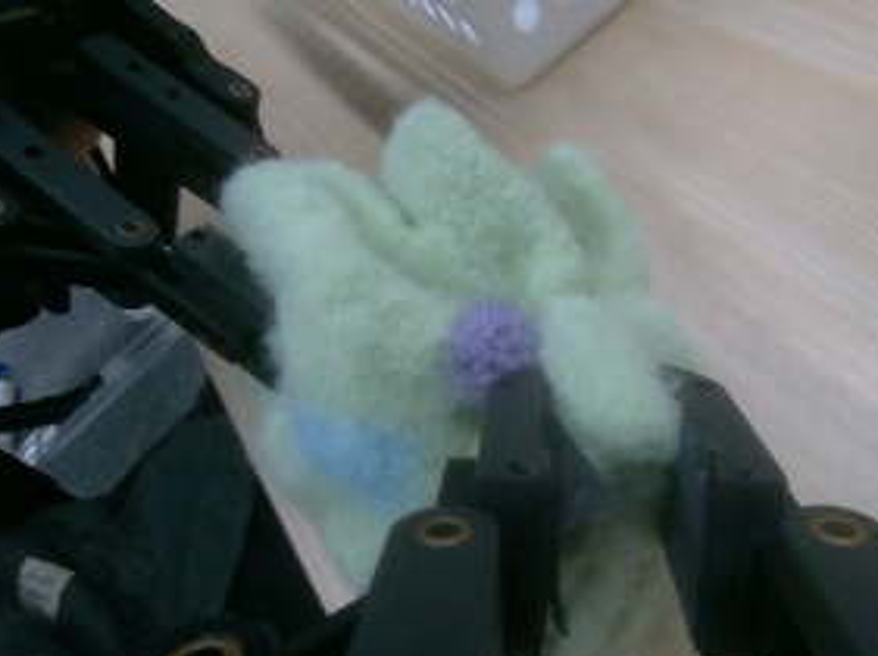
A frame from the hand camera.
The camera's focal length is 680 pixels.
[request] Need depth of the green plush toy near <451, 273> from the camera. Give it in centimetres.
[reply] Estimated at 10.5 centimetres.
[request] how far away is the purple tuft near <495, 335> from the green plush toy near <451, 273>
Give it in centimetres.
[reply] 1.7 centimetres
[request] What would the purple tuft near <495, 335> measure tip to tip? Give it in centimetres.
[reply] It's about 1.3 centimetres long.
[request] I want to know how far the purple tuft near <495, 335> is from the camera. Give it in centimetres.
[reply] Looks like 9.4 centimetres.
